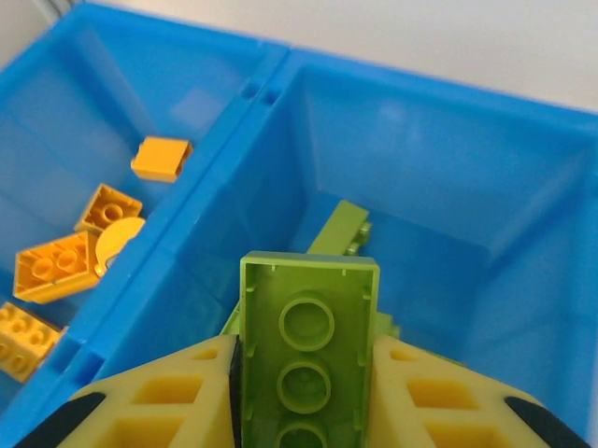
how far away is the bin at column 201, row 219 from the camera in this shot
148mm
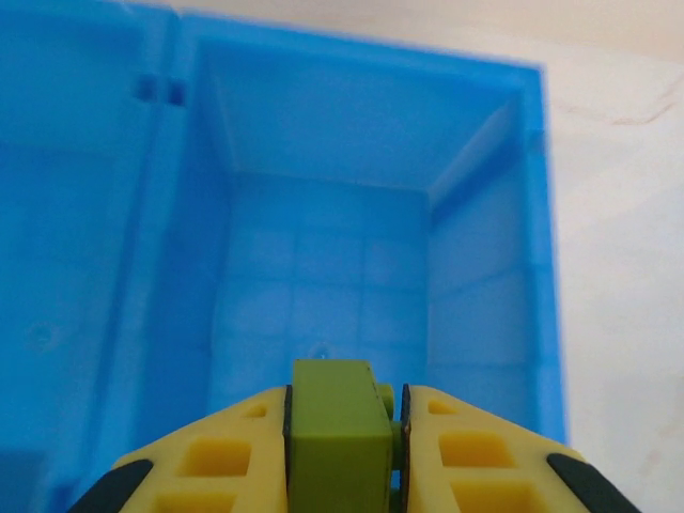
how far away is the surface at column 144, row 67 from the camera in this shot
153mm
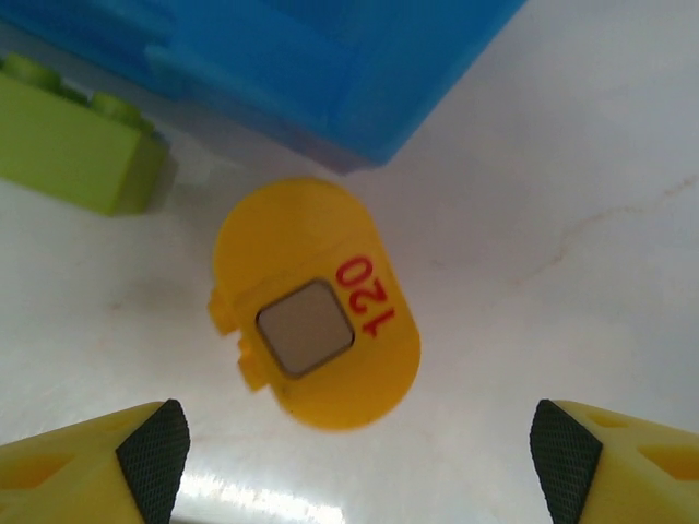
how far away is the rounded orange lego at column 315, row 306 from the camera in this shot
99mm
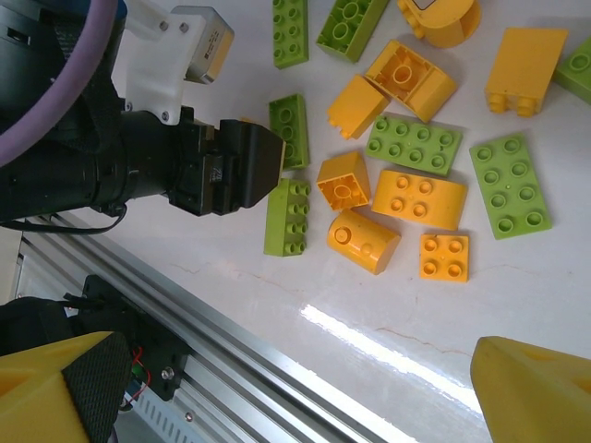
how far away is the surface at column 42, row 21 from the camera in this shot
133mm
